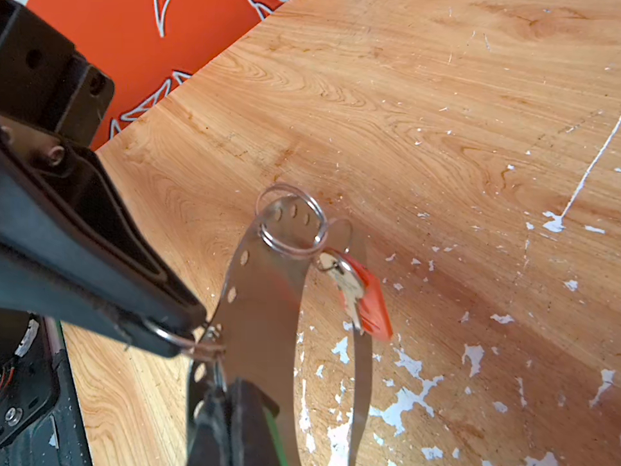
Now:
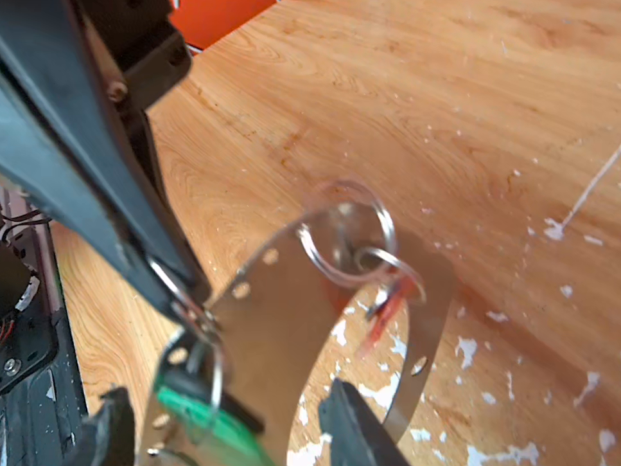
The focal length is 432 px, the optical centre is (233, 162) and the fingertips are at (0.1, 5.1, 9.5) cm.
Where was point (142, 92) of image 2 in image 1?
[81, 134]
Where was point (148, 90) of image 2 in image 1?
[85, 128]
